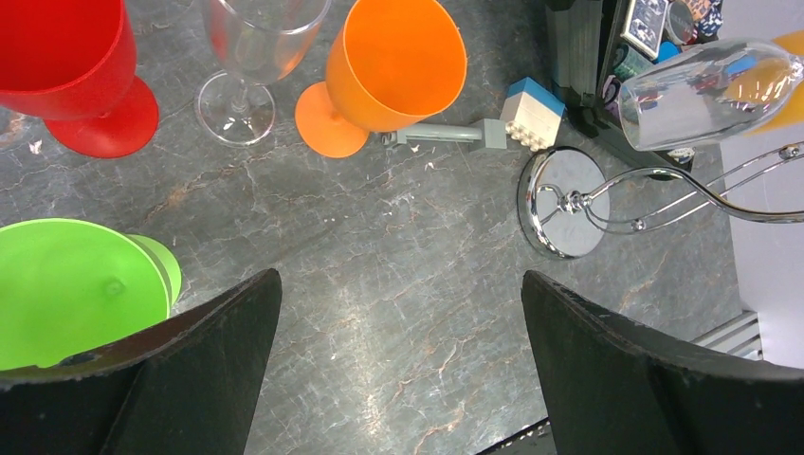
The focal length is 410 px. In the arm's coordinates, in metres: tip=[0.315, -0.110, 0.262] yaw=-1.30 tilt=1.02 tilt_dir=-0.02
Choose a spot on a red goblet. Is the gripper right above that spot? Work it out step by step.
Red goblet: pixel (71, 84)
Going straight down, the gripper lands at: (289, 266)
Offset right in the picture ≈ -0.121 m
Offset up in the picture ≈ 0.083 m
Picture right, in the arm's axes = (cos(yaw), sin(yaw)) = (cos(-1.30), sin(-1.30)) = (0.267, -0.964)
Picture up, in the arm's axes = (-sin(yaw), cos(yaw)) = (0.964, 0.267)
Move = offset right × picture right + offset up × picture up = -0.121 × (0.267, -0.964) + 0.083 × (0.964, 0.267) = (0.048, 0.139) m
New position = tip + move = (0.315, -0.110) + (0.048, 0.139) = (0.363, 0.029) m
Distance to move = √(0.048² + 0.139²) = 0.147 m
Lined up (within 0.02 m)? 0.147 ≥ 0.02, so no
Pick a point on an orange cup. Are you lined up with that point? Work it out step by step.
Orange cup: pixel (397, 54)
Going straight down, the gripper lands at: (289, 266)
Offset right in the picture ≈ 0.056 m
Offset up in the picture ≈ 0.158 m
Picture right, in the arm's axes = (cos(yaw), sin(yaw)) = (cos(-1.30), sin(-1.30)) = (0.267, -0.964)
Picture up, in the arm's axes = (-sin(yaw), cos(yaw)) = (0.964, 0.267)
Move = offset right × picture right + offset up × picture up = 0.056 × (0.267, -0.964) + 0.158 × (0.964, 0.267) = (0.167, -0.012) m
New position = tip + move = (0.315, -0.110) + (0.167, -0.012) = (0.482, -0.122) m
Distance to move = √(0.167² + (-0.012)²) = 0.167 m
Lined up (within 0.02 m)? 0.167 ≥ 0.02, so no
